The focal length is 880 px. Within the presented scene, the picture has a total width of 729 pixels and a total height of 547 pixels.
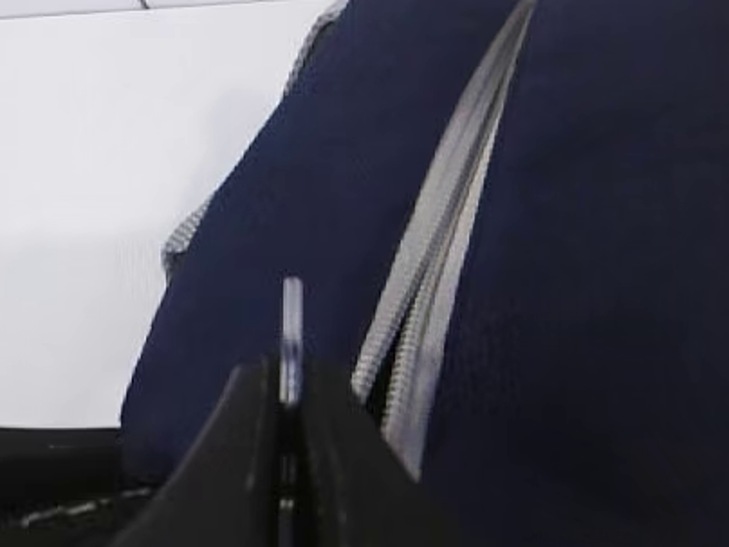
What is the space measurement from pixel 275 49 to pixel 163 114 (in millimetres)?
90

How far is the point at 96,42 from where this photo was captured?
0.678 meters

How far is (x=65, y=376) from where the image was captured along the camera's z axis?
49.9 centimetres

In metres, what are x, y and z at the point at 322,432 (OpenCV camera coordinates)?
(-0.005, 0.017, 0.097)

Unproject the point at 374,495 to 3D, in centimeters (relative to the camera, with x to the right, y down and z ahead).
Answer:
(0.1, 2.1, 8.6)

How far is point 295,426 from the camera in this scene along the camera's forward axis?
0.108 meters

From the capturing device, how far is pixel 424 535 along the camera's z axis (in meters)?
0.079

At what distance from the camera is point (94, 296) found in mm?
526

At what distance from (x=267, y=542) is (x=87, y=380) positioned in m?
0.437

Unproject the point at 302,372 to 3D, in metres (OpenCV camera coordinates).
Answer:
(-0.008, 0.013, 0.112)

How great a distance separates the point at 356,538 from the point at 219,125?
0.520 metres

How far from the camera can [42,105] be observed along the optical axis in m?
0.655

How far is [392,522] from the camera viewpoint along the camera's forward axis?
0.266 ft

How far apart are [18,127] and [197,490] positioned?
0.628m

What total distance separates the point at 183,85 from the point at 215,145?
0.242 feet

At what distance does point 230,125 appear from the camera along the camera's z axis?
0.572 meters

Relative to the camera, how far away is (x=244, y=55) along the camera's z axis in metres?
0.608
